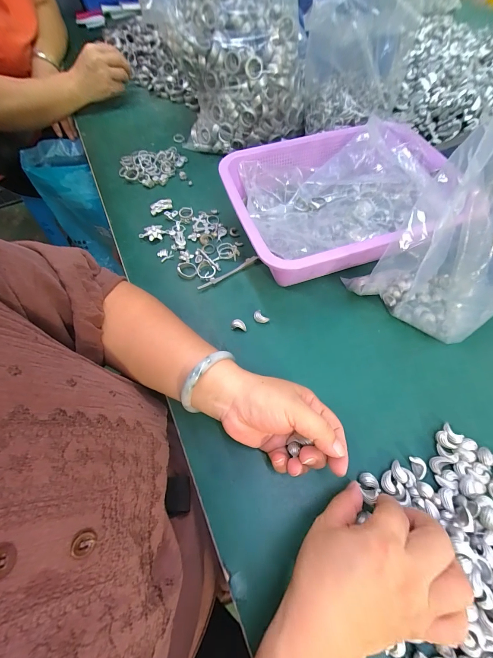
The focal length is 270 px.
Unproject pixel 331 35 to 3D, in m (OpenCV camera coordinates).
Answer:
(0.129, -0.444, 0.412)

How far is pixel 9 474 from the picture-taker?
0.143 m

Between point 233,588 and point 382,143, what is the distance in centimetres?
52.2

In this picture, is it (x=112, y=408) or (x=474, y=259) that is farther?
(x=474, y=259)

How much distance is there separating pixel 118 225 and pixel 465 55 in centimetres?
87.3

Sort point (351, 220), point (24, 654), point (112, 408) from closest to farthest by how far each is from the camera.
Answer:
1. point (24, 654)
2. point (112, 408)
3. point (351, 220)

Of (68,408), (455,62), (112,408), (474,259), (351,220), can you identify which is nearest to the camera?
(68,408)

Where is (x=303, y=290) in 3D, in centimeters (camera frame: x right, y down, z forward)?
(7.8, -5.3, 37.4)

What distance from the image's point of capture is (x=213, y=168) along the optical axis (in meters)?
0.483

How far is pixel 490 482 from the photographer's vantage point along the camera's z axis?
0.852ft

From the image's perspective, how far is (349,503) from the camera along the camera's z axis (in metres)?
0.231

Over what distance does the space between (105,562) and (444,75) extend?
3.170 ft

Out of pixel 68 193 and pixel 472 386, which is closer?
pixel 472 386

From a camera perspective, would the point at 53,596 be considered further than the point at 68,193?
No

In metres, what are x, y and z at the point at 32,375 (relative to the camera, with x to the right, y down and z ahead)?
(-0.133, 0.029, 0.169)

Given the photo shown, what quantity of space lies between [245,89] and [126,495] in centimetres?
53.0

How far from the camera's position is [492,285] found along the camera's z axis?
0.935ft

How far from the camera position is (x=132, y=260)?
40.0 cm

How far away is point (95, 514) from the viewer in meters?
0.161

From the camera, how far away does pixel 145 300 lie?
0.298 metres

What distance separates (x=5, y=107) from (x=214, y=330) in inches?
23.43

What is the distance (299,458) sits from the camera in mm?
234

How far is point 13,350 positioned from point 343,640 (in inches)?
10.68
